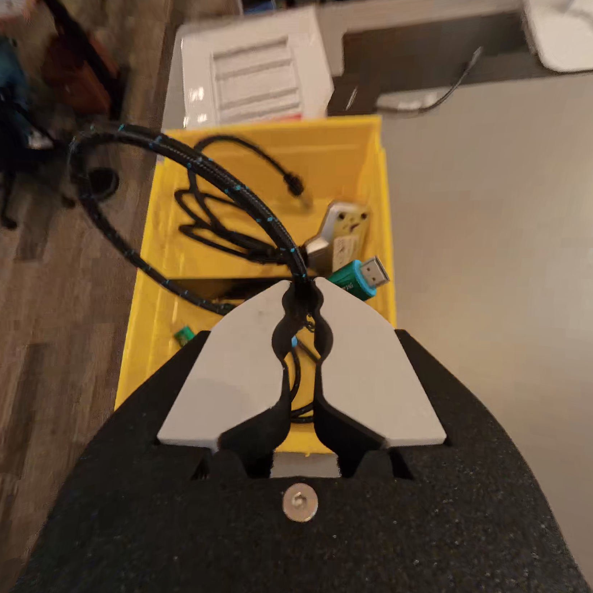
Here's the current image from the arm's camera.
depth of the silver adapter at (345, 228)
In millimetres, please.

275 millimetres

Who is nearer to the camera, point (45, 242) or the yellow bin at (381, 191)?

the yellow bin at (381, 191)

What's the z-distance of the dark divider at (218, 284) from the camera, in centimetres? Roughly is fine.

28 centimetres

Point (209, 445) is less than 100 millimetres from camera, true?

yes

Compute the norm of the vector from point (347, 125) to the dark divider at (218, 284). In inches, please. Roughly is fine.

8 inches

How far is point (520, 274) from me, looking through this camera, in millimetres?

315 millimetres

